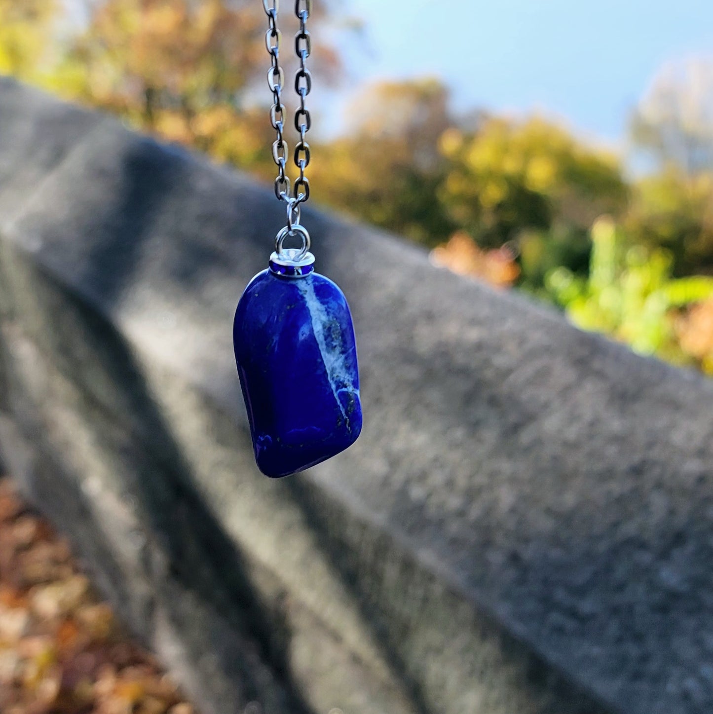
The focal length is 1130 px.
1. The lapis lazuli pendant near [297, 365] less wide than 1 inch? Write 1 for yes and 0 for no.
1
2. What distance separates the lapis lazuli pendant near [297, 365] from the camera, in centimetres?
13.4
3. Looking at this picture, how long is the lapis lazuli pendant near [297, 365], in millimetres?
26
